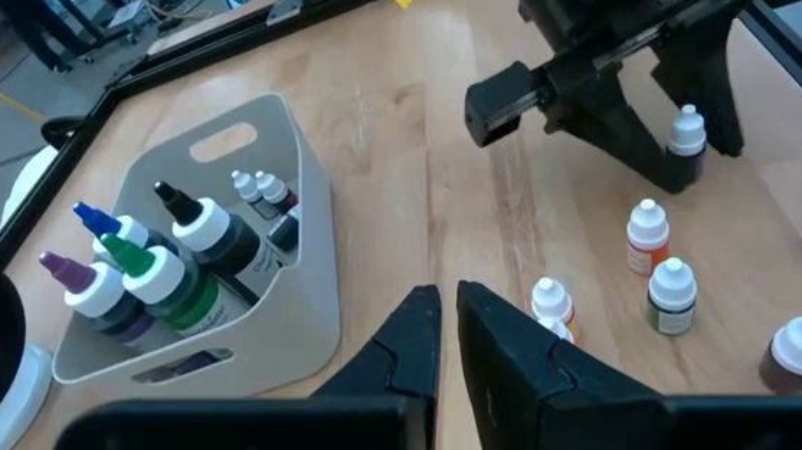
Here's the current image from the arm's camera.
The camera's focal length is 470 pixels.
fingertip distance (the small bottle located at (x=647, y=227)) = 14.8 centimeters
